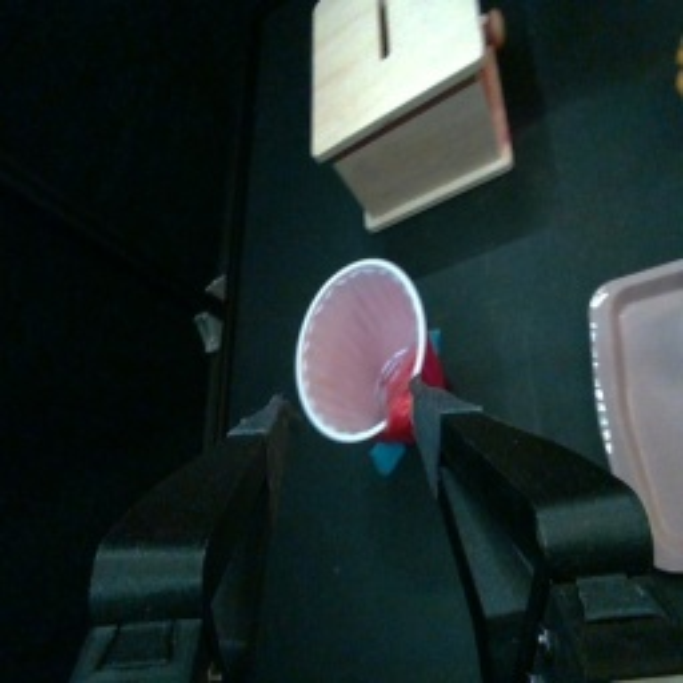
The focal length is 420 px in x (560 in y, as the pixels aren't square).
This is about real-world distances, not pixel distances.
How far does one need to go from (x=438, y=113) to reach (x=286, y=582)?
1.099ft

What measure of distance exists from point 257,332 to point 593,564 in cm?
44.2

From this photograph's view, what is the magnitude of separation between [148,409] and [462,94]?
0.36 metres

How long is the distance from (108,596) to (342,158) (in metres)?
0.33

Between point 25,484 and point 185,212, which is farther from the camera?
point 185,212

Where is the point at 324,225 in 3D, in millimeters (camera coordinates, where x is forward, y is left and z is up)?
(472, 20, 101)

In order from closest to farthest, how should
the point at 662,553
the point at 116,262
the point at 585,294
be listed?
1. the point at 662,553
2. the point at 585,294
3. the point at 116,262

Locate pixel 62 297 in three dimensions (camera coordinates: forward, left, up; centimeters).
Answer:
(36.5, 24.6, 3.2)

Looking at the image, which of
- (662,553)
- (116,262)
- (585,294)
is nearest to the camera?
(662,553)

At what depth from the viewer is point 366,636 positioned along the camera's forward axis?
0.34m

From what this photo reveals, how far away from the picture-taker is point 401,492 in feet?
1.15

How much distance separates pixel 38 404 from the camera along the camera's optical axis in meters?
0.34

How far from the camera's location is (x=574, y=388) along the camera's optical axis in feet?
0.99

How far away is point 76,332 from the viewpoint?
1.216 feet

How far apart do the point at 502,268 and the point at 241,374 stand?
295 millimetres

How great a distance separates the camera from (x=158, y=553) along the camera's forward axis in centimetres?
7.0

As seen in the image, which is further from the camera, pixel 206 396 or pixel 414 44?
pixel 206 396

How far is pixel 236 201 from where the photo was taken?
55.0 cm

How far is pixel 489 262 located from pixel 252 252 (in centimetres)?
29.4

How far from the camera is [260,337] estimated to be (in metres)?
0.48

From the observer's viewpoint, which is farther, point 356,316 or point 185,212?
point 185,212

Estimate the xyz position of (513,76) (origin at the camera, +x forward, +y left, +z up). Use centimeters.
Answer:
(38.9, -16.1, 19.0)

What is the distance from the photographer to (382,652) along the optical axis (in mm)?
328
